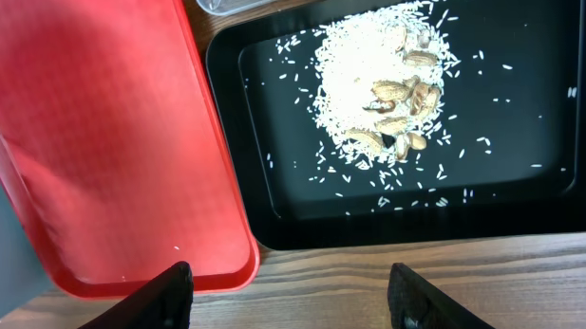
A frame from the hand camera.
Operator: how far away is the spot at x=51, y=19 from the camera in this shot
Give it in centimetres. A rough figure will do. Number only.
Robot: 29
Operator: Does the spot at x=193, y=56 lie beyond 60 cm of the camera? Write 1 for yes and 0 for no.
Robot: 0
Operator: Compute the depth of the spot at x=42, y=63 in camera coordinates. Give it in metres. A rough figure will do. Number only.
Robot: 0.31
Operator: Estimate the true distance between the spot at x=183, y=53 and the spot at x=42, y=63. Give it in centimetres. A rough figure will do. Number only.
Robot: 16
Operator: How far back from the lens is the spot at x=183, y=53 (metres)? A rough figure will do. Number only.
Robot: 0.27
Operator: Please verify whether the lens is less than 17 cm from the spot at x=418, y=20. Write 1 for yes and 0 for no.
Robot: 0
